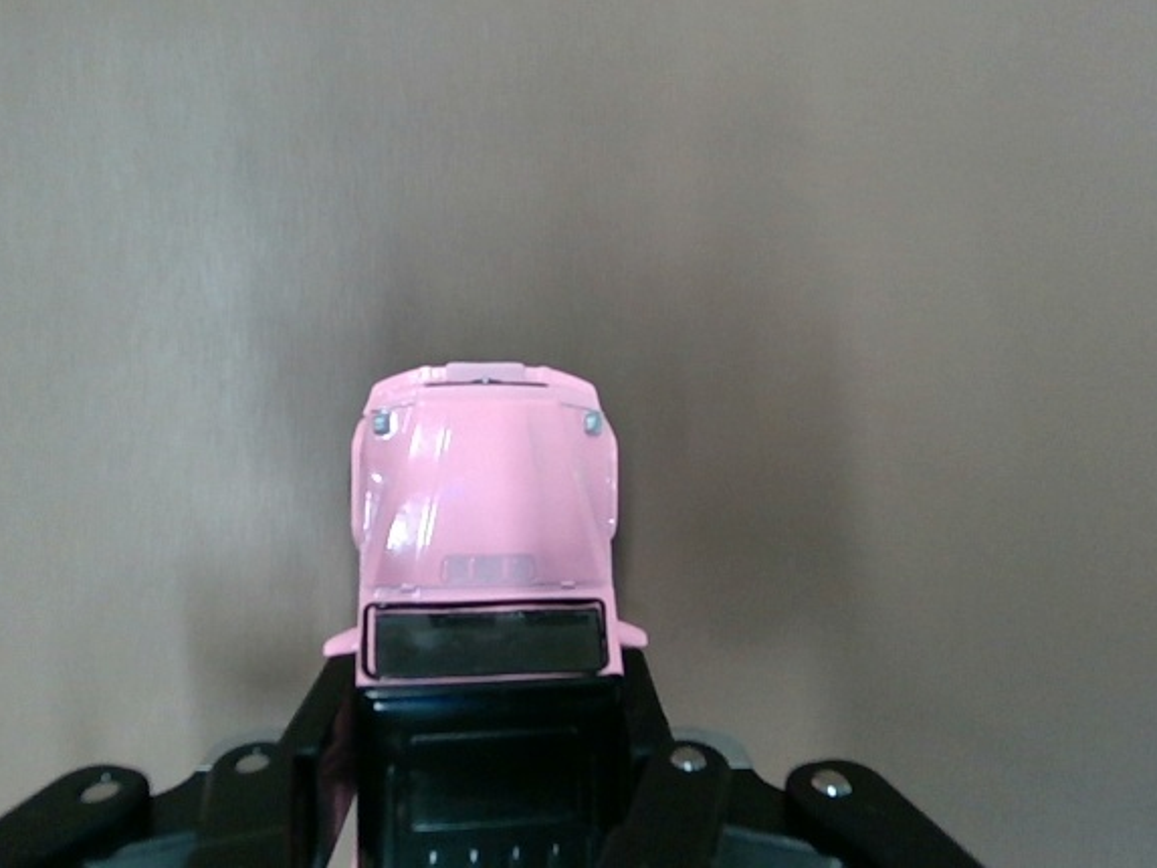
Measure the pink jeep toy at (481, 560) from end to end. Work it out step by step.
True span ≈ 5.7 cm
Edge pixels: (472, 365), (487, 679)
Apparent span = √((487 - 472)² + (679 - 365)²) = 314 px
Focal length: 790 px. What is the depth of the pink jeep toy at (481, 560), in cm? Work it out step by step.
Depth = focal length · true span / apparent span = 790 · 5.7 / 314 = 14.3 cm
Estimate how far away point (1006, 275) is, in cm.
18.9
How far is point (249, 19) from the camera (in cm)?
16.4
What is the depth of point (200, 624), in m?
0.162
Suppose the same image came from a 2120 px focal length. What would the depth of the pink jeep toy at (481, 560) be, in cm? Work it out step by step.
Depth = focal length · true span / apparent span = 2120 · 5.7 / 314 = 38.5 cm
